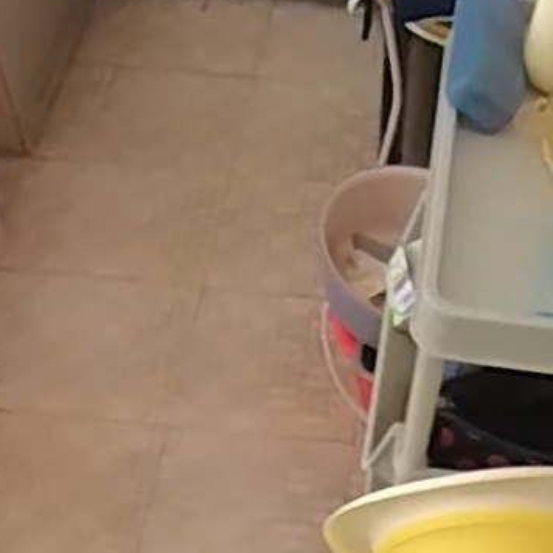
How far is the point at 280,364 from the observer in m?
1.894

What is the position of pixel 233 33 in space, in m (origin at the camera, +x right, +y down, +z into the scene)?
(-0.094, -0.550, 2.356)

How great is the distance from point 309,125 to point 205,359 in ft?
1.946

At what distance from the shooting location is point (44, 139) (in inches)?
92.60

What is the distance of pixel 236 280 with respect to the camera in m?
2.071

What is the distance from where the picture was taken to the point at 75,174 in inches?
88.69

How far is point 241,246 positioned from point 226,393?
38.4 centimetres

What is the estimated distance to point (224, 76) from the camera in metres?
2.319

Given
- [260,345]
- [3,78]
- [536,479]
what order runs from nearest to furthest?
[536,479] → [260,345] → [3,78]

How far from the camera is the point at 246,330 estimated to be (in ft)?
6.475

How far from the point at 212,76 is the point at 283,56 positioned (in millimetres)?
169

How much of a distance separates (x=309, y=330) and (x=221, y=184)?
1.517ft

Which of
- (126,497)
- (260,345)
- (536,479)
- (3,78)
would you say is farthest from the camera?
(3,78)

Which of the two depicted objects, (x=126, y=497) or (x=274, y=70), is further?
(x=274, y=70)

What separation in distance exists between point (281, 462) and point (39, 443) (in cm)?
44.6

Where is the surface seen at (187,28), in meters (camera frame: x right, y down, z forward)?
(-0.202, -0.565, 2.386)

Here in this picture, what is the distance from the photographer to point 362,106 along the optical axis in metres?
2.146

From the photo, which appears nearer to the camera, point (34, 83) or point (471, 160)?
point (471, 160)

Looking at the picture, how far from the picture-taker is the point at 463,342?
62.4cm

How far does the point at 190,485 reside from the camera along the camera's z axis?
1760 mm

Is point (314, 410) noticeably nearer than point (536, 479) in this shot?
No

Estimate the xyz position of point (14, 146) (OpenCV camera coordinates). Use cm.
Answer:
(-57.9, -28.4, 231.8)

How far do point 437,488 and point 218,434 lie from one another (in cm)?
114.3
